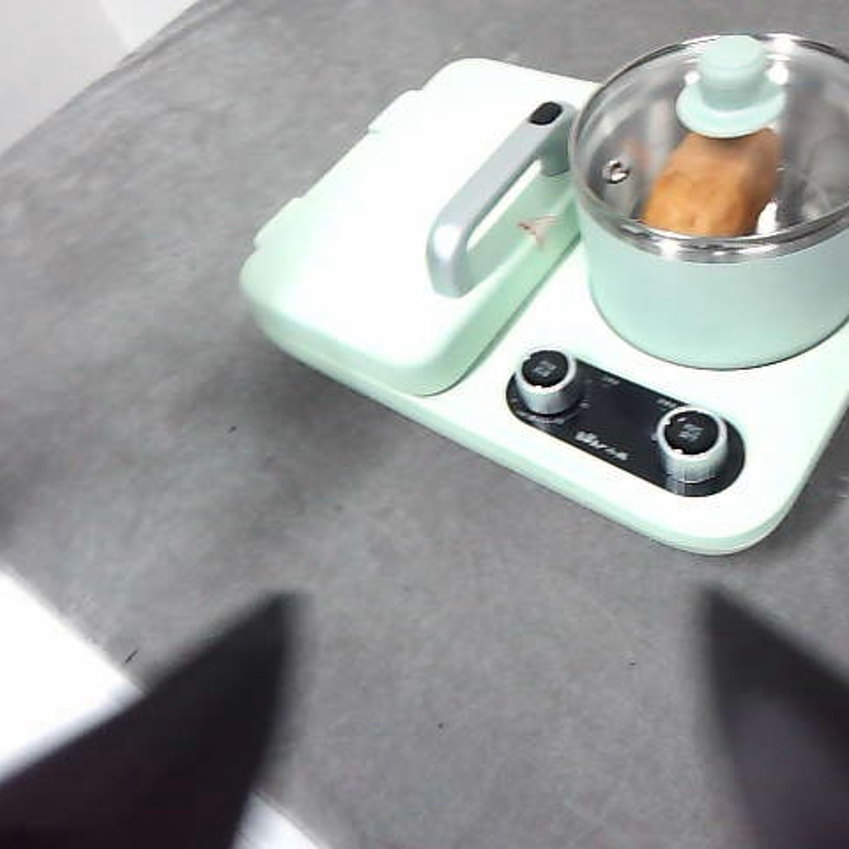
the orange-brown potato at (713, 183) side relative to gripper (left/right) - Right.
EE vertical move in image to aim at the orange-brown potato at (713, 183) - Up.
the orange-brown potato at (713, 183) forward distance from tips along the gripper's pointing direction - 299 mm.
